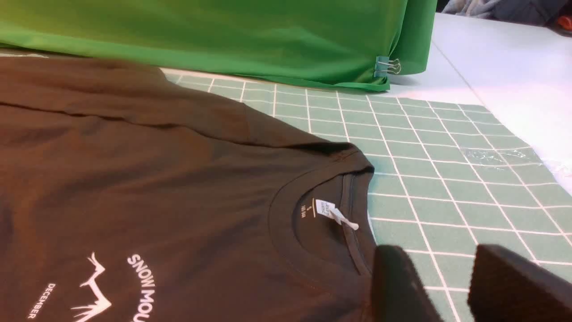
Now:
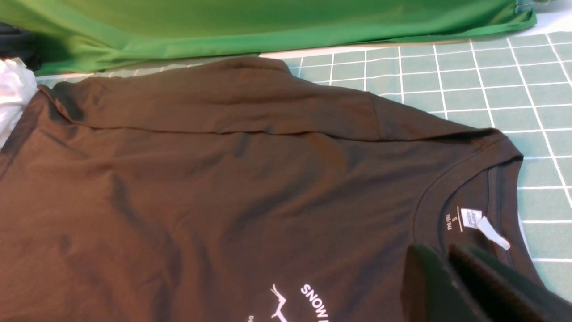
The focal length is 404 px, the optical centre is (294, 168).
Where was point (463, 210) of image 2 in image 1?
[317, 201]
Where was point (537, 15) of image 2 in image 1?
[390, 84]
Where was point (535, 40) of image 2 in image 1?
[387, 100]
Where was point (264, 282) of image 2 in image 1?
[81, 250]
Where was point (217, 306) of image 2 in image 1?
[8, 268]
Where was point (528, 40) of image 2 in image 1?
[383, 99]
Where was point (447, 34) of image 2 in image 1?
[318, 81]
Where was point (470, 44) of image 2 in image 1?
[336, 93]
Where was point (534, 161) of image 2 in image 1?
[383, 176]
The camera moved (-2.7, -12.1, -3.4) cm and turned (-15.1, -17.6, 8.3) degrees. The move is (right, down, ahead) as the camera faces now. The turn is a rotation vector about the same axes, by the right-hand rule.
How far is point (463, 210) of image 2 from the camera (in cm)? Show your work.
In image 1: (317, 201)
Lens distortion: small
Without the rotation = (317, 201) rotated by (15.1, 17.6, -8.3) degrees = (447, 78)
Shift in y = 78 - 210 = -132 px
Pixels from centre = 78 - 168 = -90 px
Depth = (focal length * move down - pixels from centre * move ahead) / shift = (404 * (-12.1) - (-90) * (-3.4)) / (-132) = (-4888.4 - 306) / (-132) = -5194.4 / (-132) = 39.4 cm
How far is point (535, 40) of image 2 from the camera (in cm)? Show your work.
In image 1: (387, 100)
Lens distortion: small
Without the rotation = (387, 100) rotated by (15.1, 17.6, -8.3) degrees = (527, -63)
Shift in y = -63 - 40 = -103 px
Pixels from centre = -63 - 168 = -231 px
Depth = (focal length * move down - pixels from centre * move ahead) / shift = (404 * (-12.1) - (-231) * (-3.4)) / (-103) = (-4888.4 - 785.4) / (-103) = -5673.8 / (-103) = 55.1 cm
